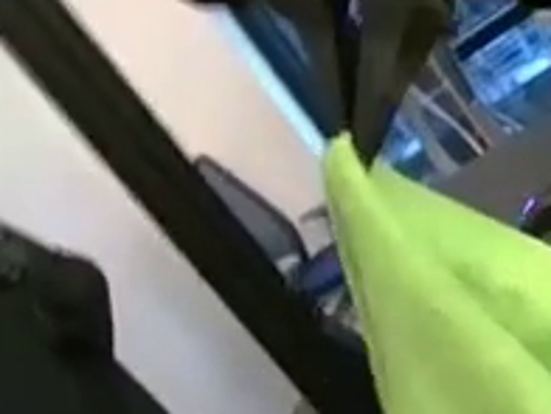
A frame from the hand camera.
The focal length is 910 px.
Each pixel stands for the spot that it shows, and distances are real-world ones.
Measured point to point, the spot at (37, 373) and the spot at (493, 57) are 6 feet apart.
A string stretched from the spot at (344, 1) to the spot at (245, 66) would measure 11 feet.
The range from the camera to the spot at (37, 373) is 9 feet.
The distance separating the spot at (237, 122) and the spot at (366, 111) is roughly 11 feet.
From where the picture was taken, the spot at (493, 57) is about 11 feet away.
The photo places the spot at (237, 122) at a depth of 12 feet.
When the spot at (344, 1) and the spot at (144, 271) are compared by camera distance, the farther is the spot at (144, 271).
